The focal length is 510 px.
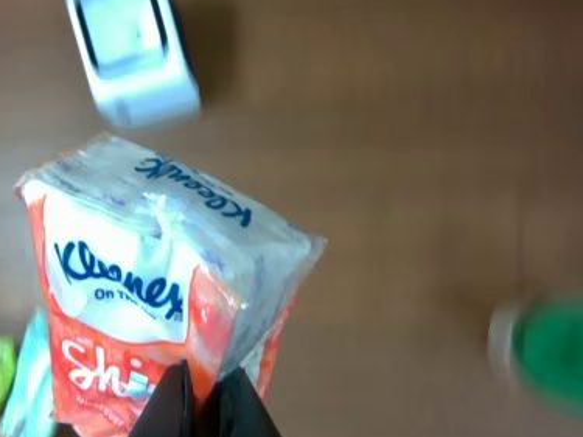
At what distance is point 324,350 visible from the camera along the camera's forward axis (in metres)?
0.432

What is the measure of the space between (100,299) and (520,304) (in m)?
0.392

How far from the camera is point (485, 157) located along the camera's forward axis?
0.440 meters

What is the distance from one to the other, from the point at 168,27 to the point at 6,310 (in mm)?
317

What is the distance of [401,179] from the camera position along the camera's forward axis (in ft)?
1.457

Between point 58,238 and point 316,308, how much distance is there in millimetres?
357

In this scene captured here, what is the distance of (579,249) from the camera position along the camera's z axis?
0.423 m

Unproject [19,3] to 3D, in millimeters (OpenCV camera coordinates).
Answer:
(-303, -241, 514)

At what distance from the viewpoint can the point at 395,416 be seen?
42.0cm

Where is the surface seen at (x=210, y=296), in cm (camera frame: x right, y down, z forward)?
(-1.3, 1.3, 8.1)

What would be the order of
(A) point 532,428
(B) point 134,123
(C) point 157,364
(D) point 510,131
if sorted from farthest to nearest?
(B) point 134,123, (D) point 510,131, (A) point 532,428, (C) point 157,364

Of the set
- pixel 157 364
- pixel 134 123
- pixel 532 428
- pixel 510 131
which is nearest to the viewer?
pixel 157 364

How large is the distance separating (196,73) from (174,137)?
0.066 m

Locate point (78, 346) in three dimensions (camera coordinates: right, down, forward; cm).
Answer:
(-4.5, 2.7, 10.1)

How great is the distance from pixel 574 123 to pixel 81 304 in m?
0.439

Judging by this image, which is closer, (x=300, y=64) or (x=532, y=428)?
(x=532, y=428)

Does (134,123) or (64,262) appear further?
(134,123)

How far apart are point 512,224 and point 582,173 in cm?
6.5

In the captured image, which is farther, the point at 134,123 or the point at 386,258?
the point at 134,123

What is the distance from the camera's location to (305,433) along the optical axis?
425 mm

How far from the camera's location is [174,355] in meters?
0.091

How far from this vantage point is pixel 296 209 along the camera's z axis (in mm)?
451

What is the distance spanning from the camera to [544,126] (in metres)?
0.438
